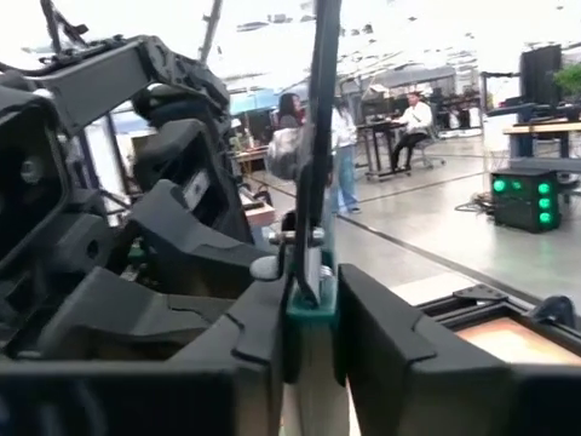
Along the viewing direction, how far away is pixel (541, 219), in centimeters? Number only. 330.7
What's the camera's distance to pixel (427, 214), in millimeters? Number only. 4335
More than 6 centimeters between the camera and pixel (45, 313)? Yes
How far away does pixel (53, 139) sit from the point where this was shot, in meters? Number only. 0.140
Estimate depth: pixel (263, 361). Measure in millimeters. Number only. 60
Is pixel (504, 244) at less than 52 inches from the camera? No
